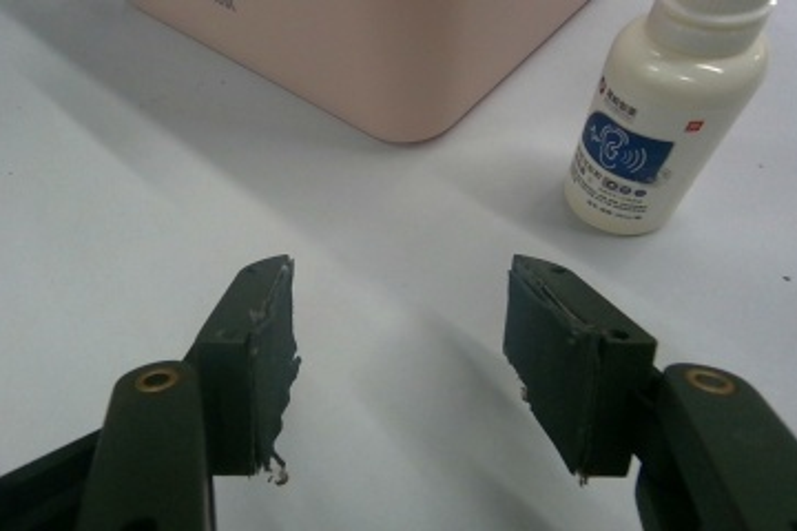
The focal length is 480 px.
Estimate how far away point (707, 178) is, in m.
0.14
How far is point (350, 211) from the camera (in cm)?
15.5
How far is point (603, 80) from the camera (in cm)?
11.2
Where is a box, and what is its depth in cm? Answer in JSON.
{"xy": [395, 60], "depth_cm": 13.6}
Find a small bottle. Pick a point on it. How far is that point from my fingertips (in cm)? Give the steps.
Where the fingertips would meet: at (397, 293), depth ≈ 11.2 cm
Small bottle: at (687, 56), depth ≈ 9.5 cm
Forward = object depth − fingertip depth = 9.5 − 11.2 = -1.7 cm
Right of the fingertips ≈ 5.7 cm
Down from the fingertips ≈ -4.8 cm
Distance = √(forward² + right² + down²) = √((-1.7)² + 5.7² + (-4.8)²) = 7.6 cm
